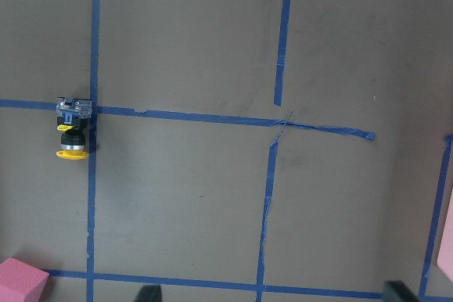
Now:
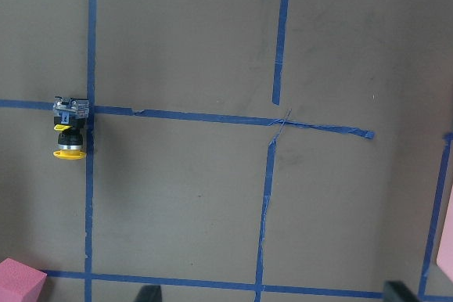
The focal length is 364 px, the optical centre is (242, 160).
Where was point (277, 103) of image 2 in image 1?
[279, 104]
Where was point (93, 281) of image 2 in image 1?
[95, 280]
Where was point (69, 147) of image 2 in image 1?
[72, 147]
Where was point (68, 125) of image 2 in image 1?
[71, 125]
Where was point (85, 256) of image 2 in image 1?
[87, 255]
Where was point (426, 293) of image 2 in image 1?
[426, 294]
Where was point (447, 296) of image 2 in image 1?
[447, 297]
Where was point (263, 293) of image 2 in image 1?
[264, 293]
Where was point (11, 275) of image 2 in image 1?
[13, 275]
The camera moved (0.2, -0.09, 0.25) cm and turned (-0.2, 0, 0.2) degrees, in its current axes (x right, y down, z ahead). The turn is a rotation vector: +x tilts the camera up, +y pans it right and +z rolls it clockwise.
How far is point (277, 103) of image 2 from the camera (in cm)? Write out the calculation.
Match in image 1: (279, 104)
Lens distortion: small
With the camera's turn undone = (279, 104) rotated by (0.2, 0, -0.2) degrees = (279, 103)
Parallax in x = 279 - 277 = 2 px, too small to triangulate
Estimated depth ≈ 47.8 cm
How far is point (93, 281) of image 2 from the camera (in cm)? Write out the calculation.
Match in image 1: (95, 280)
Lens distortion: small
With the camera's turn undone = (95, 280) rotated by (0.2, 0, -0.2) degrees = (96, 279)
Parallax in x = 96 - 93 = 3 px, too small to triangulate
Estimated depth ≈ 51.8 cm
